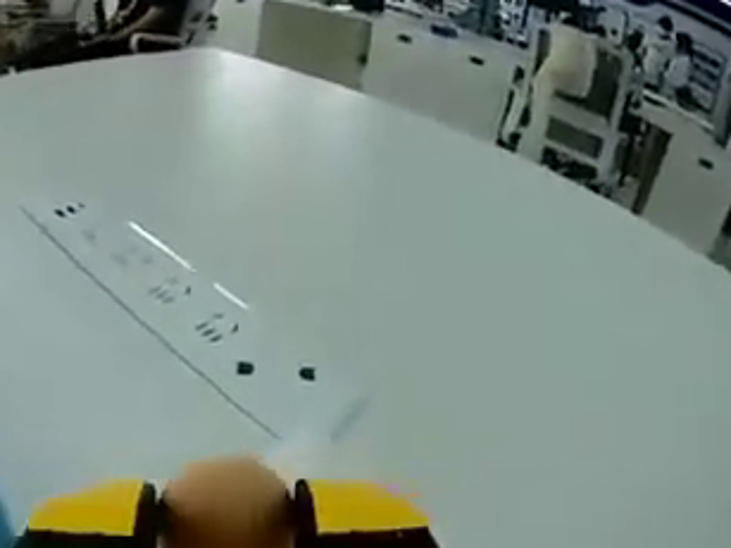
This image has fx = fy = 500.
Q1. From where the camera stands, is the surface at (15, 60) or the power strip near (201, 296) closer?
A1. the power strip near (201, 296)

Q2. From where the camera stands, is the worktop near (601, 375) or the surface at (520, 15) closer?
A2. the worktop near (601, 375)

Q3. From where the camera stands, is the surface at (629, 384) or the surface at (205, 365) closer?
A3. the surface at (205, 365)

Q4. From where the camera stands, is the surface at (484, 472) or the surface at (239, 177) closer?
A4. the surface at (484, 472)

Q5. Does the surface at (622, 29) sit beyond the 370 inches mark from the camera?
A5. no

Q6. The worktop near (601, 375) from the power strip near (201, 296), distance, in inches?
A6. approx. 11.0 inches

